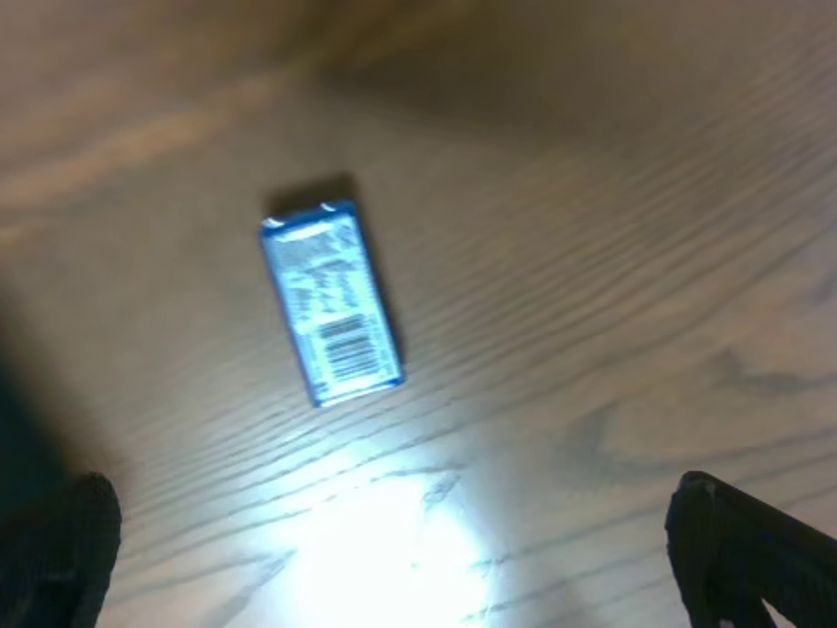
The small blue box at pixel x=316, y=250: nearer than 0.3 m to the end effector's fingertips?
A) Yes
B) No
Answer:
A
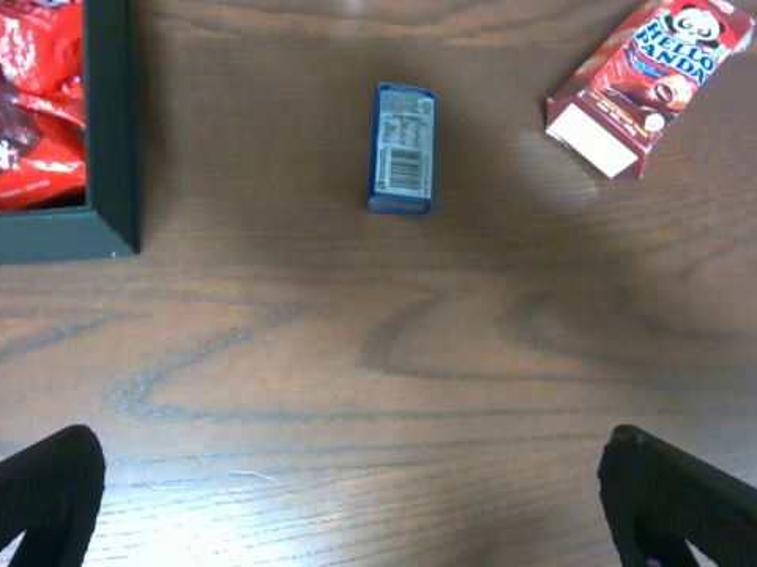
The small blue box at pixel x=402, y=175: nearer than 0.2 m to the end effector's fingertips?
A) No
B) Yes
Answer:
A
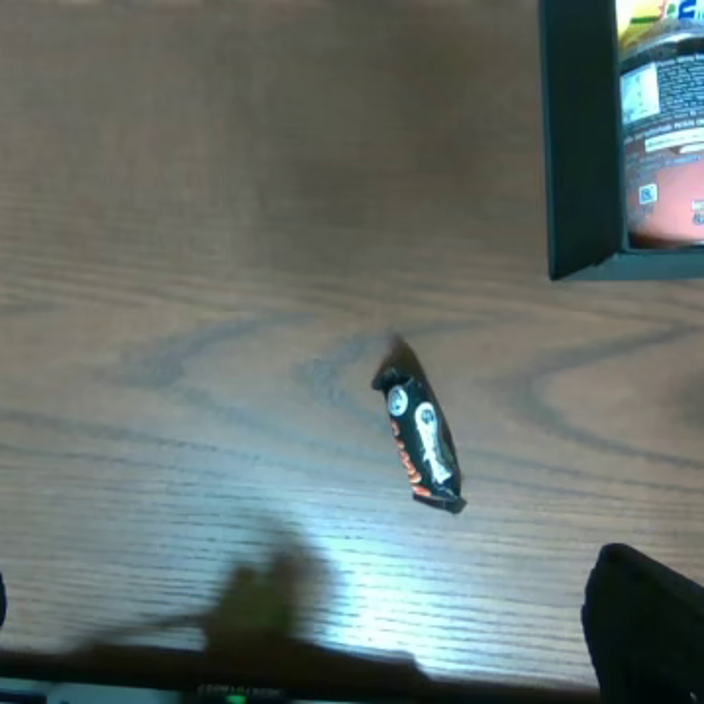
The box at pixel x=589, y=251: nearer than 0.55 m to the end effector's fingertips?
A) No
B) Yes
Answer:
B
